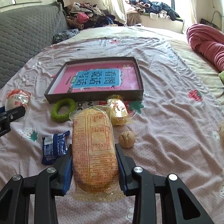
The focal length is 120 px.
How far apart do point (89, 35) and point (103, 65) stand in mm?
870

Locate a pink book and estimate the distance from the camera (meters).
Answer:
[102,78], 0.413 meters

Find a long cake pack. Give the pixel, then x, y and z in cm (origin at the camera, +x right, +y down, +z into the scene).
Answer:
(95, 147), at (-1.4, 3.0, 9.7)

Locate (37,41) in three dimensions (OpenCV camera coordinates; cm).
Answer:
(-66.9, -69.4, 81.5)

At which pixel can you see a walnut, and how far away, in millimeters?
(126, 139), 216 millimeters

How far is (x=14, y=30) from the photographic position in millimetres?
527

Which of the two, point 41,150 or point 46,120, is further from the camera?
point 46,120

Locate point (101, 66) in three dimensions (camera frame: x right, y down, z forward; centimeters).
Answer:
(-4.2, -19.0, 47.1)

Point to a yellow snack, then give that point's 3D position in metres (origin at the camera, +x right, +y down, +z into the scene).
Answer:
(118, 111), at (0.015, -0.002, 0.268)

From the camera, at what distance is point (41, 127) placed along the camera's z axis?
0.905ft

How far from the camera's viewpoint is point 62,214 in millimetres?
133

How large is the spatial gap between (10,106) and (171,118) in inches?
13.66

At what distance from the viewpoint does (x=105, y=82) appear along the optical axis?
39.4 centimetres

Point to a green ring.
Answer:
(63,110)

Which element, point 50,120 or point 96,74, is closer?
point 50,120

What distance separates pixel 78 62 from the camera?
487 millimetres

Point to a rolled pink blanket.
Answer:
(212, 47)

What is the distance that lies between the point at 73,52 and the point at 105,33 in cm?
62.1

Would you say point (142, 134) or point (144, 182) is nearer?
point (144, 182)

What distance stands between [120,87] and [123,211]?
1.080 ft

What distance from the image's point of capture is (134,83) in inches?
14.86

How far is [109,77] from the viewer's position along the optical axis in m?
0.41

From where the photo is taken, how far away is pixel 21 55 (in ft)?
2.15
